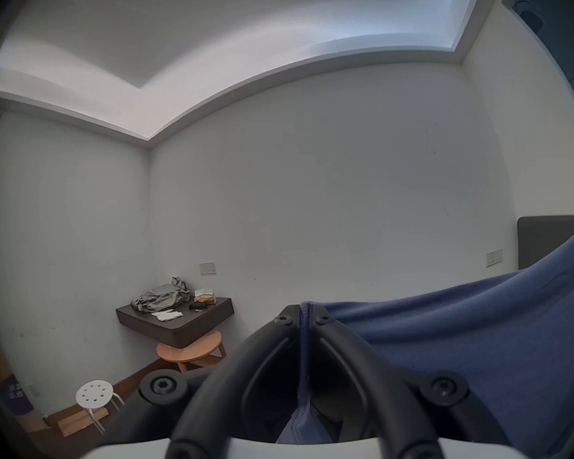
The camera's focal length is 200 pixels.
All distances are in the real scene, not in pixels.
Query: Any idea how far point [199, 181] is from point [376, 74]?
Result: 1.664 meters
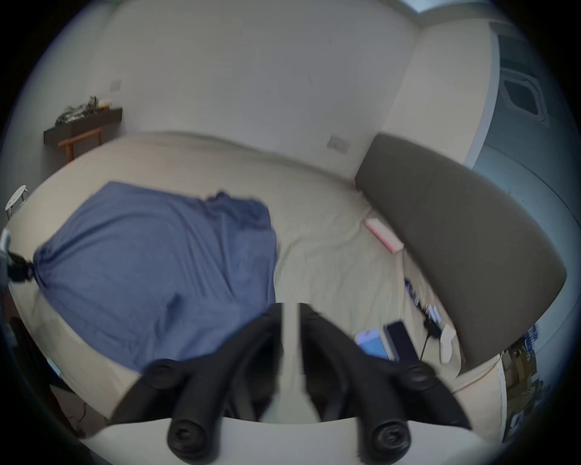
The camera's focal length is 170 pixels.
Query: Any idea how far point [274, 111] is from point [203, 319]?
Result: 1.306 meters
